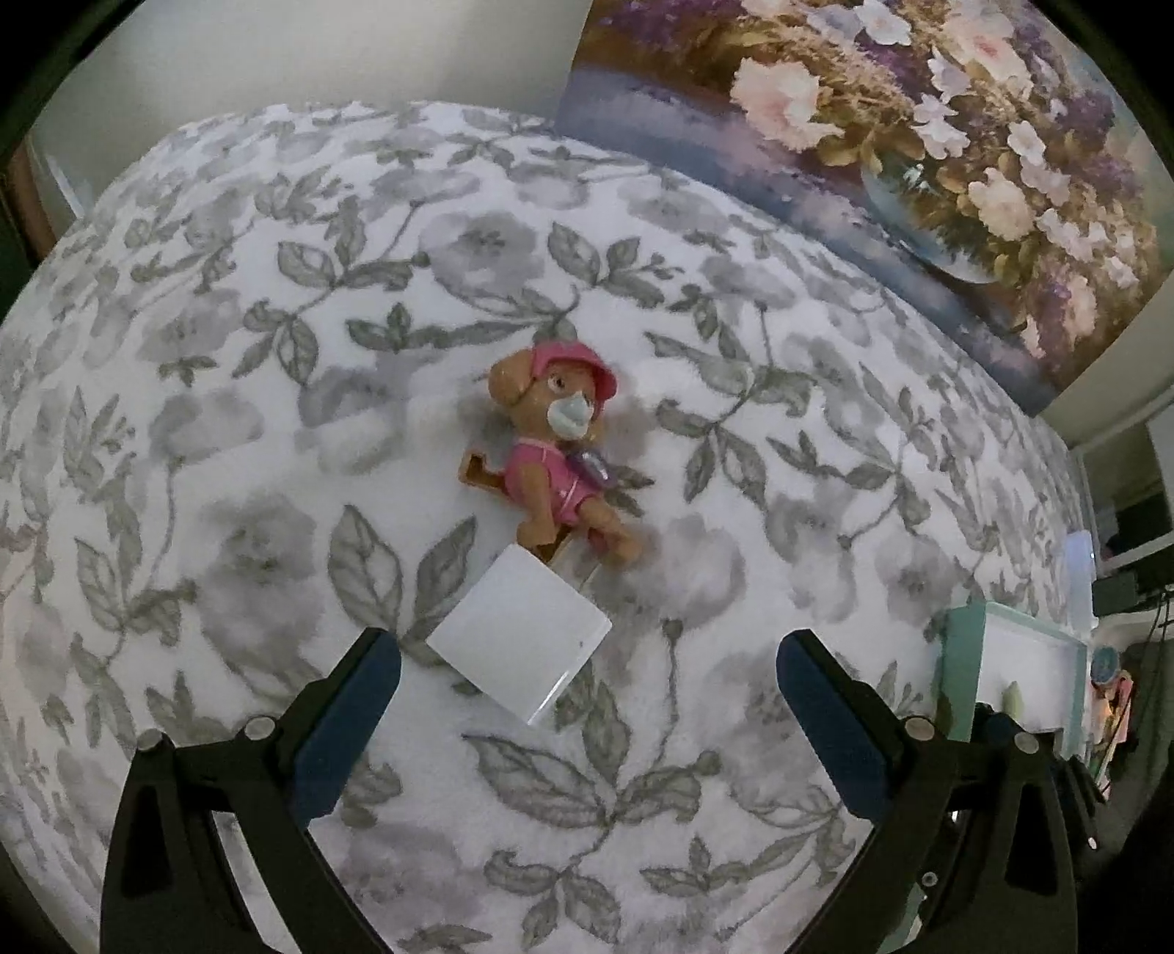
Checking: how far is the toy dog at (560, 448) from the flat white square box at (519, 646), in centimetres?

Around 6.6 centimetres.

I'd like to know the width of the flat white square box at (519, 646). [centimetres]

Roughly 4.1 centimetres.

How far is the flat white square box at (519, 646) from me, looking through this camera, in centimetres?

It's about 12.8 centimetres away.

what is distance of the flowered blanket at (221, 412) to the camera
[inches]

The depth is 5.8 inches.

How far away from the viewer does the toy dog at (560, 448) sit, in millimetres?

150 millimetres.

